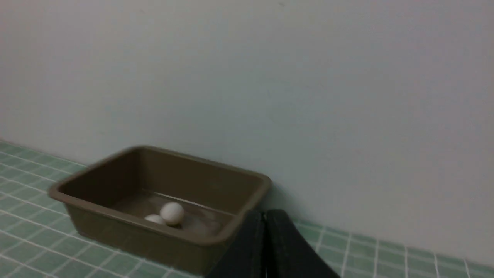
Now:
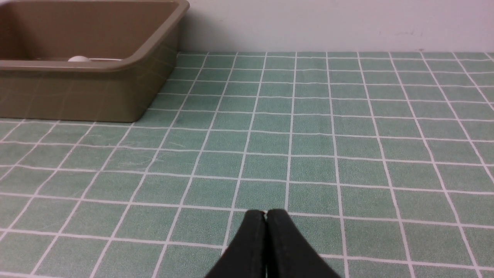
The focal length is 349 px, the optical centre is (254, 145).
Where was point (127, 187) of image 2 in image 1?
out of view
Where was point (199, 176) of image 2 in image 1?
out of view
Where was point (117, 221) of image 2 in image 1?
out of view
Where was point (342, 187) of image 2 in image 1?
out of view
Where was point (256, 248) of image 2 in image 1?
on the gripper
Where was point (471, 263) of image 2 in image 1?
out of view
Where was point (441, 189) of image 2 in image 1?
out of view
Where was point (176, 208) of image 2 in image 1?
out of view
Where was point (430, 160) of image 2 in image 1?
out of view
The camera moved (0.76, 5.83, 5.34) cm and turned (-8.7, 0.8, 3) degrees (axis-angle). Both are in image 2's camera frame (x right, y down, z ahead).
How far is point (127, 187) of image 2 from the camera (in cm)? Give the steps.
Match in image 1: out of view, so can't triangulate
Estimated depth ~ 32.2 cm
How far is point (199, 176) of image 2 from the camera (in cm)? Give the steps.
Match in image 1: out of view, so can't triangulate
Estimated depth ~ 32.7 cm
